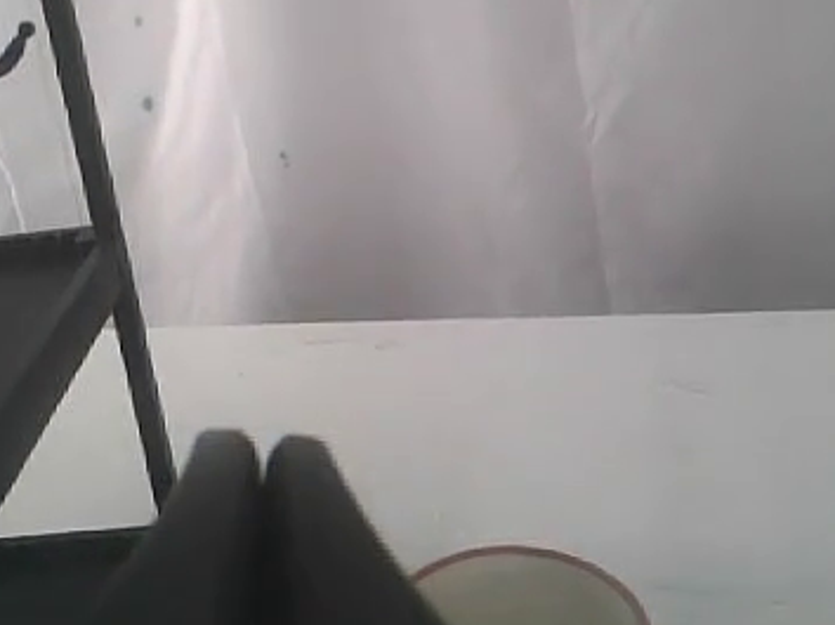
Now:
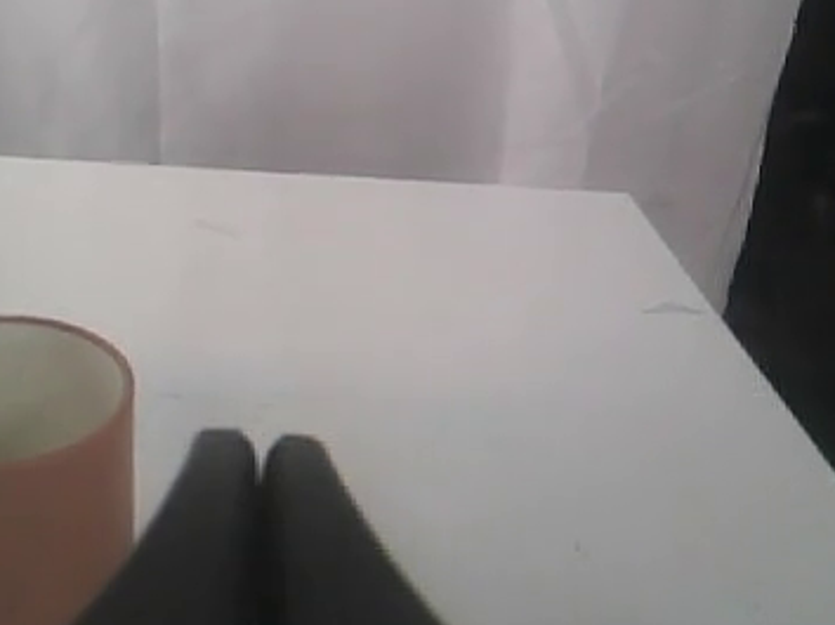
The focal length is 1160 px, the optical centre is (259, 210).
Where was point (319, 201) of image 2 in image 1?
[796, 343]
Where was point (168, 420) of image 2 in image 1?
[670, 621]
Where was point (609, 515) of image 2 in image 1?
out of view
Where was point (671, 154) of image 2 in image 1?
out of view
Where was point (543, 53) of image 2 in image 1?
out of view
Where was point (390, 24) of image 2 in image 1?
out of view
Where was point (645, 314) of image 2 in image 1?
out of view
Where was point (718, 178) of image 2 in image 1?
out of view
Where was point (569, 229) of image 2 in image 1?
out of view
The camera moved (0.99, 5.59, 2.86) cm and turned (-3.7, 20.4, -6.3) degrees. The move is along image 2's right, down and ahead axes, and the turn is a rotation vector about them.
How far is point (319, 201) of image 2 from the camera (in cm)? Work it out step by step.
In image 1: (796, 343)
Lens distortion: small
Without the rotation = (796, 343) rotated by (3.7, -20.4, 6.3) degrees = (336, 290)
Shift in y = 290 - 201 = 89 px
Pixels from centre = 290 - 210 = 80 px
Depth = (focal length · move down - pixels from centre · move ahead) / shift = (1160 · 5.59 - 80 · 2.86) / 89 = (6484.4 - 228.8) / 89 = 6255.6 / 89 = 70.3 cm
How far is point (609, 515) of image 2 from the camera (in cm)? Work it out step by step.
In image 1: out of view, so can't triangulate
Estimated depth ≈ 44.9 cm
